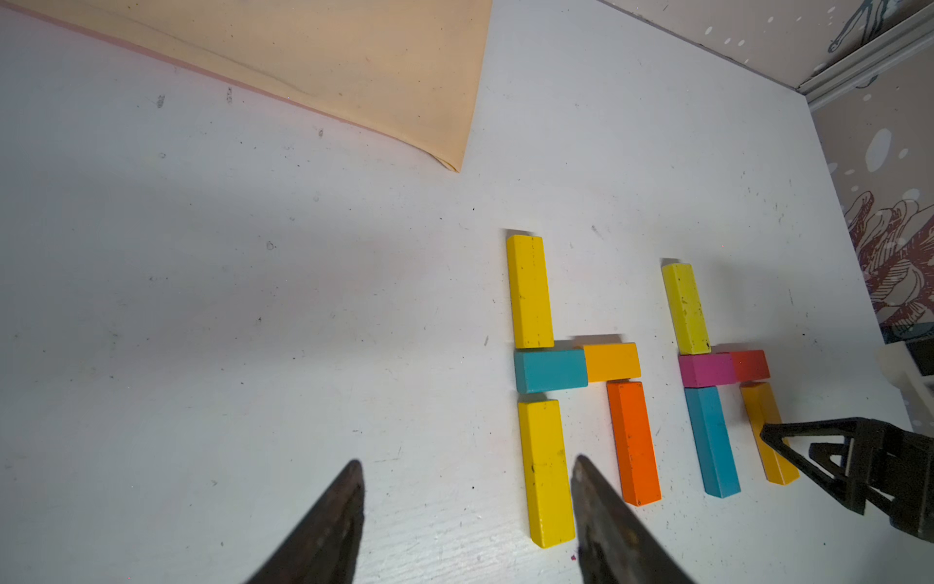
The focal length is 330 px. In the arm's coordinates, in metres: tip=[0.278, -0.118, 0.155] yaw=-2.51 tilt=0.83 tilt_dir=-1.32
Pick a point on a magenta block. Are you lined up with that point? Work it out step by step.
Magenta block: pixel (705, 370)
Spot straight below the gripper: (385, 426)
Gap right in the image ≈ 0.308 m
Gap up in the image ≈ 0.040 m
Image right, in the arm's axes = (cos(yaw), sin(yaw)) = (cos(-2.51), sin(-2.51)) = (-0.807, -0.590)
Image up, in the arm's axes = (-sin(yaw), cos(yaw)) = (0.590, -0.807)
Move = gap right × image right + gap up × image up = 0.308 × (-0.807, -0.590) + 0.040 × (0.590, -0.807) = (-0.225, -0.214) m
New position = tip + move = (0.278, -0.118) + (-0.225, -0.214) = (0.053, -0.332) m
Length of the move = √((-0.225)² + (-0.214)²) = 0.311 m
Lined up (within 0.02 m)? 0.311 ≥ 0.02, so no
